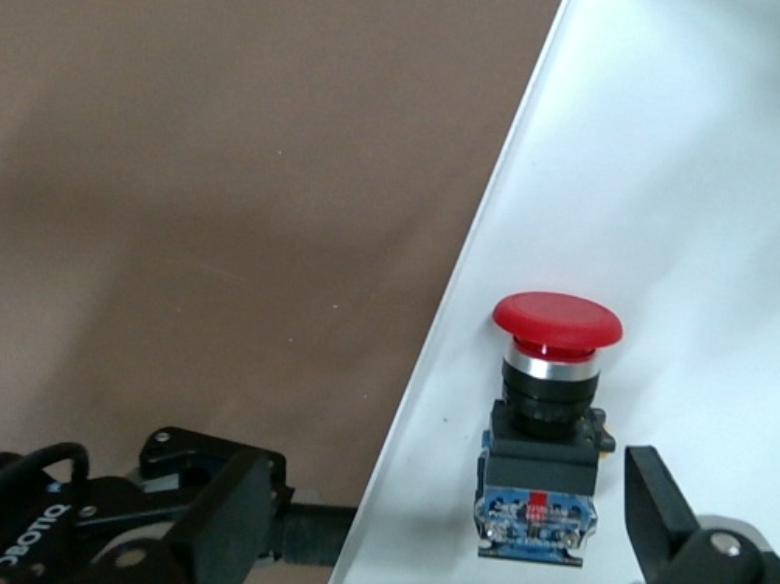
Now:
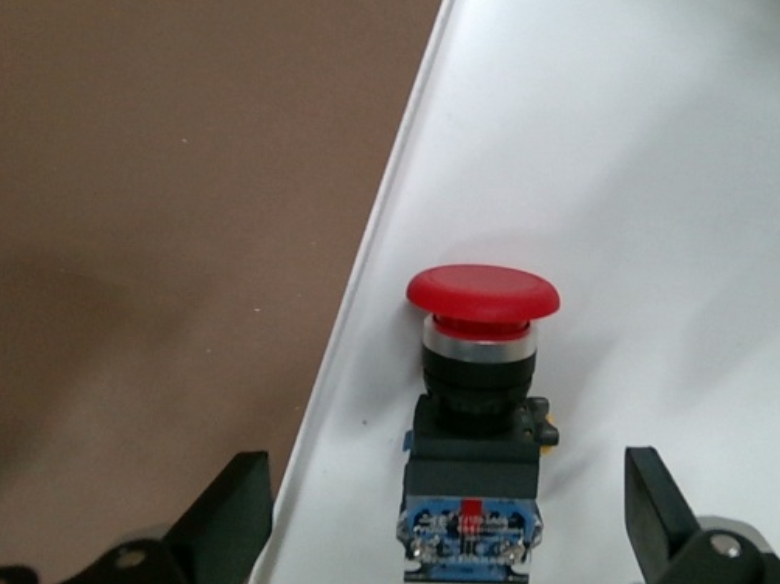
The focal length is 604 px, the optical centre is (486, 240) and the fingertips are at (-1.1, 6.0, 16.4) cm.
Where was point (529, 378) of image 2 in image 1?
[592, 394]
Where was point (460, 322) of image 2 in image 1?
[537, 345]
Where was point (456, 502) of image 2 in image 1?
[526, 493]
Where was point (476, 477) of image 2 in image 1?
[543, 474]
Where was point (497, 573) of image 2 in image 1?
[556, 555]
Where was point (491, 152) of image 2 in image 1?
[568, 196]
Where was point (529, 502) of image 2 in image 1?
[586, 498]
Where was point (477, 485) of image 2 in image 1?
[544, 481]
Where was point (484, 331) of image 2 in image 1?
[556, 354]
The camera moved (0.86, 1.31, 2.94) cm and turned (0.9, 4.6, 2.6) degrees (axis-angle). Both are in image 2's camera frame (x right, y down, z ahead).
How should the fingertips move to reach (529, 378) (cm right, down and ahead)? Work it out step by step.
In image 1: (592, 394)
Lens distortion: small
Without the rotation = (592, 394) rotated by (-0.9, -4.6, -2.6) degrees = (550, 399)
Shift in x = 550 - 529 = 21 px
Pixels from centre = 550 - 486 = 64 px
Depth = (focal length × move right - pixels from centre × move ahead) / shift = (604 × 0.86 - 64 × 2.94) / 21 = (519.44 - 188.16) / 21 = 331.28 / 21 = 15.8 cm
Right of the camera = (x - centre x) × depth / focal length = (529 - 486) × 15.8 / 604 = 1.1 cm
Down from the camera = (y - centre y) × depth / focal length = (378 - 240) × 15.8 / 604 = 3.6 cm
From the fingertips = (right, down, depth) - fingertips = (1.1, 3.6, 15.8) - (-1.1, 6.0, 16.4) = (2.2, -2.4, -0.6) cm
Between the fingers? no
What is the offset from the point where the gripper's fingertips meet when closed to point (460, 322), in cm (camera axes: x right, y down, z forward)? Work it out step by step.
In image 1: (537, 345)
Lens distortion: small
Without the rotation = (537, 345) rotated by (-0.9, -4.6, -2.6) degrees = (493, 353)
Shift in x = 493 - 460 = 33 px
Pixels from centre = 493 - 486 = 7 px
Depth = (focal length × move right - pixels from centre × move ahead) / shift = (604 × 0.86 - 7 × 2.94) / 33 = (519.44 - 20.58) / 33 = 498.86 / 33 = 15.1 cm
Right of the camera = (x - centre x) × depth / focal length = (460 - 486) × 15.1 / 604 = -0.6 cm
Down from the camera = (y - centre y) × depth / focal length = (322 - 240) × 15.1 / 604 = 2.1 cm
From the fingertips = (right, down, depth) - fingertips = (-0.6, 2.1, 15.1) - (-1.1, 6.0, 16.4) = (0.5, -3.9, -1.3) cm
Between the fingers? no
